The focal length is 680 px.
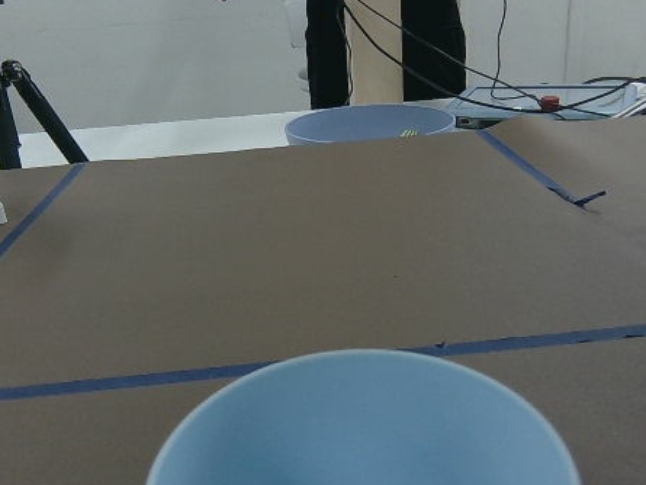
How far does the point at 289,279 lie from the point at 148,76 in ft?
7.233

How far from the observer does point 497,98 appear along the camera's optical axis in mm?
1180

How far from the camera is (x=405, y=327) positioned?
33.6 cm

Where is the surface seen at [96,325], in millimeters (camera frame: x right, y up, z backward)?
(-120, -44, -359)

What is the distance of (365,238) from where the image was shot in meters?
0.444

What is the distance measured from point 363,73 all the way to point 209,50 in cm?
133.4

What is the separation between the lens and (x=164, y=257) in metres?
0.438

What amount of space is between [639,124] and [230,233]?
43.7 cm

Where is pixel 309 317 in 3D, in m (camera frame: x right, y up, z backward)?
(-0.007, -0.039, -0.352)

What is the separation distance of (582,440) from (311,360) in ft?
0.399

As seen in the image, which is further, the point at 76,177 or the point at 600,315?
the point at 76,177

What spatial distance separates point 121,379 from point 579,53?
258.9 cm

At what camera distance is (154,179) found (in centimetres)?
60.4

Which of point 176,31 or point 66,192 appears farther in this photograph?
point 176,31

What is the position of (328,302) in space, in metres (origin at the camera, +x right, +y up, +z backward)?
(0.003, -0.033, -0.366)

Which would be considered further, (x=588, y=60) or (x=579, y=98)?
(x=588, y=60)

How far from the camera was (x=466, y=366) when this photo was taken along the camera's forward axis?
0.301 metres

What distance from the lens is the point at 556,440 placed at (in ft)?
0.548

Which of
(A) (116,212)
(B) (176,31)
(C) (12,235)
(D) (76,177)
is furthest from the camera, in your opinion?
(B) (176,31)

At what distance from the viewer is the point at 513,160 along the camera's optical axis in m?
0.583

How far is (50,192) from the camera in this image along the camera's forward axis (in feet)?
1.932

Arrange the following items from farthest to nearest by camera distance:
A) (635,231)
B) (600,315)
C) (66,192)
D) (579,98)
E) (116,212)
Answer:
(579,98)
(66,192)
(116,212)
(635,231)
(600,315)

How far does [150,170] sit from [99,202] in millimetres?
86
